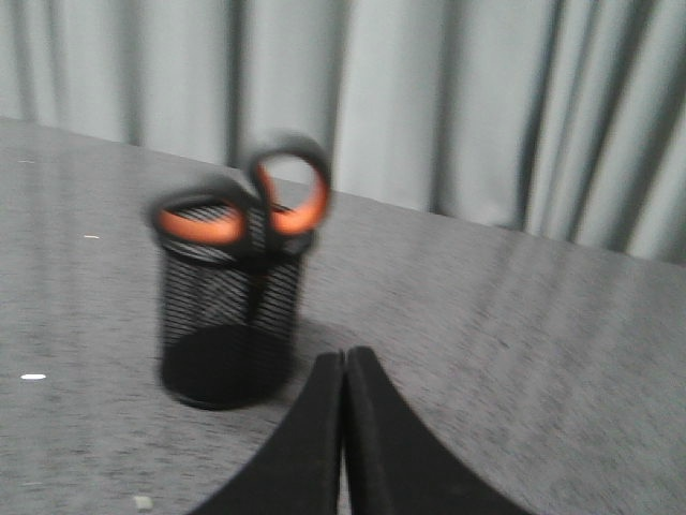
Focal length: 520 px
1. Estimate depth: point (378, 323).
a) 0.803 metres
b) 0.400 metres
b
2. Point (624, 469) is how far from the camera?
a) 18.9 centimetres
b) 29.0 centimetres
b
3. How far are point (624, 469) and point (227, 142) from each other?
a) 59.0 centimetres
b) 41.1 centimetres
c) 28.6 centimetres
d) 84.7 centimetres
a
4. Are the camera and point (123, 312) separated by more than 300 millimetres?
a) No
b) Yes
b
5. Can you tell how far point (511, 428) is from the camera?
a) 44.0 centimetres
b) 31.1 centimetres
b
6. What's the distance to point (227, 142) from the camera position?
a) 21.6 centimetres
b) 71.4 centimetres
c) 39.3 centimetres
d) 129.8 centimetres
b
